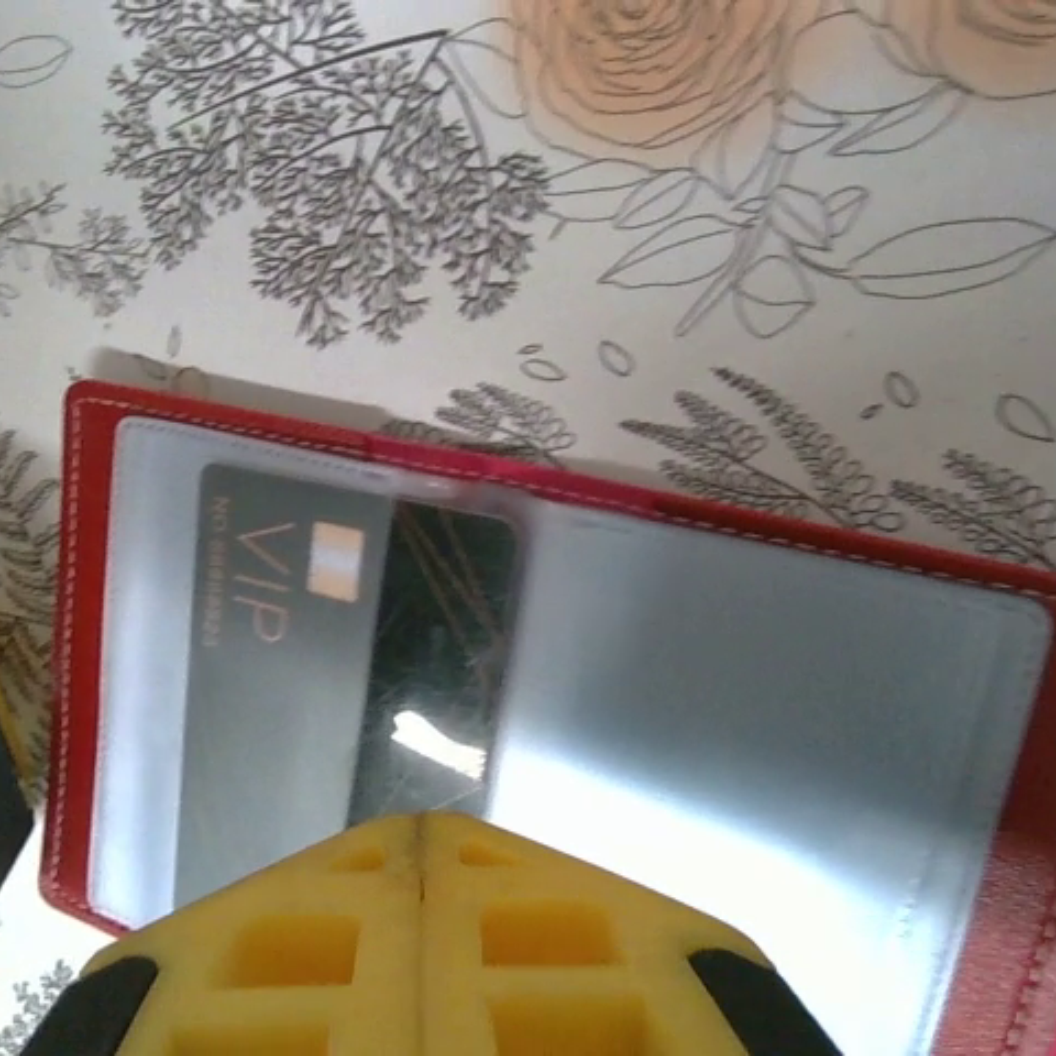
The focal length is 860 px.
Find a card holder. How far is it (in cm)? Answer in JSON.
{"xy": [762, 727], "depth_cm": 11.0}
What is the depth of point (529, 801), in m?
0.12
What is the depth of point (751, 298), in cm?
10.8
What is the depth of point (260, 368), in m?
0.14
